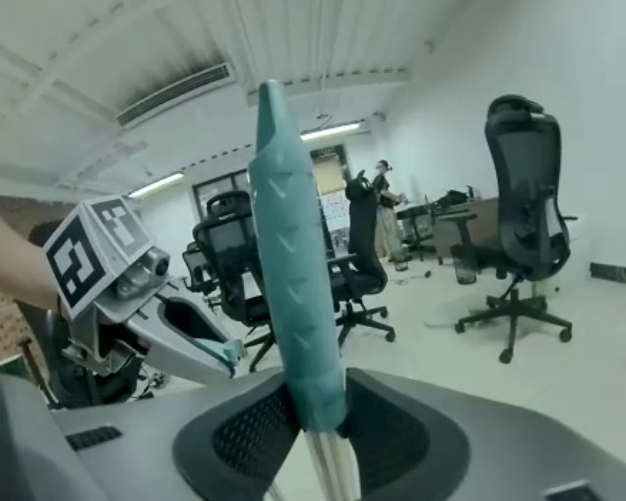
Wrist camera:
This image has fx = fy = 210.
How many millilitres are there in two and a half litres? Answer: There are 2,500 millilitres in two and a half litres.
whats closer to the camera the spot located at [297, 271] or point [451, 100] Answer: the spot located at [297, 271]
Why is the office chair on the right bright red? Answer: The office chair on the right is black, not bright red.
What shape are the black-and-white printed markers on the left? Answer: Square
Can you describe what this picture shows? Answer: A gripper holds up a long teal object in a white-walled office with black swivel chairs, a person standing in the background, and another gripper with printed markers on the left.
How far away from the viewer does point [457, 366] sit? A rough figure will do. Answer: 3ft
